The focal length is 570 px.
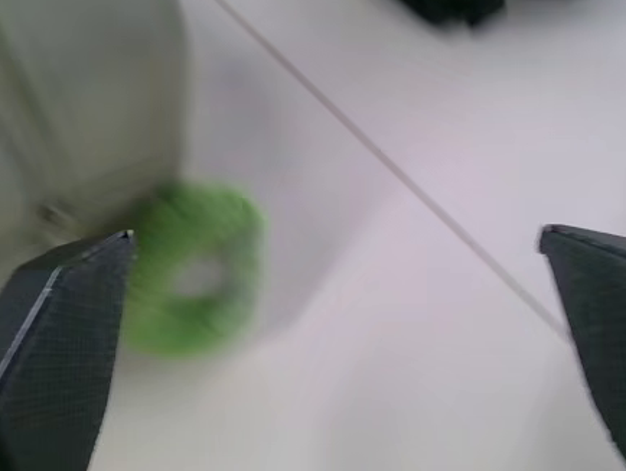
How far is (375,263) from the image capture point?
10.40 inches

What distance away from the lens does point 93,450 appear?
76 mm

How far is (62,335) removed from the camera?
2.73 inches

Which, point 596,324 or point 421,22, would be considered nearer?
point 596,324

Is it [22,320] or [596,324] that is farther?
[596,324]

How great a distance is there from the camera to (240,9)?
322 mm

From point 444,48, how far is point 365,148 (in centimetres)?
9.9

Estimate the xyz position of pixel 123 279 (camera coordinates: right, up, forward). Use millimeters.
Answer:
(-32, -7, 94)

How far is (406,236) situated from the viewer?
10.95 inches

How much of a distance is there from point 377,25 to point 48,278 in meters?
0.313

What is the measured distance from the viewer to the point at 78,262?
0.255 ft

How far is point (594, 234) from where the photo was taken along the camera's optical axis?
94 millimetres

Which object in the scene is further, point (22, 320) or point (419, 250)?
point (419, 250)

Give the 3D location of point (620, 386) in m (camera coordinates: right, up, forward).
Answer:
(0.043, -0.021, 0.081)

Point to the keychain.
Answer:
[195,269]

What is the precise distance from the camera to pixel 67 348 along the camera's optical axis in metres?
0.070

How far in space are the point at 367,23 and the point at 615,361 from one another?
298 mm

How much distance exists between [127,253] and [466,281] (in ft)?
0.673
